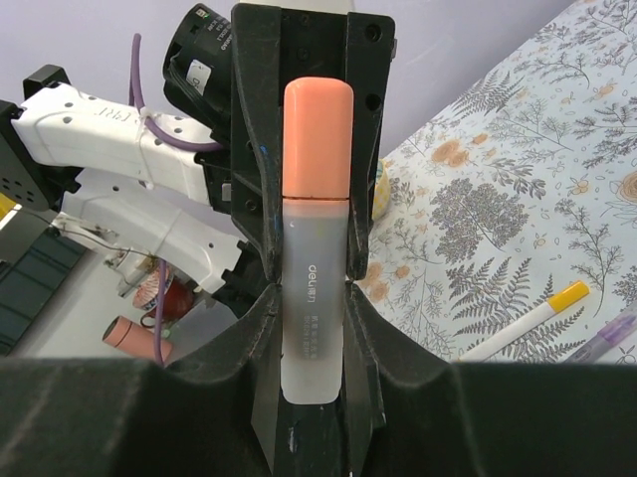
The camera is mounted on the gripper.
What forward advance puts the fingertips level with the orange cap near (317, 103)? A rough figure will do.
The orange cap near (317, 103) is 4 centimeters ahead.
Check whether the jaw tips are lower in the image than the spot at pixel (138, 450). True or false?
False.
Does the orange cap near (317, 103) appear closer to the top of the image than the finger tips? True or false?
True.
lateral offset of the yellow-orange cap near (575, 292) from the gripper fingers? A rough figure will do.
Estimate: 21 centimeters right.
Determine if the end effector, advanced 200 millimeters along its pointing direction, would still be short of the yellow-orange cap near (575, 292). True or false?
False
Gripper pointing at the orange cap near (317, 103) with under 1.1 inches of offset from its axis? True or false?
False
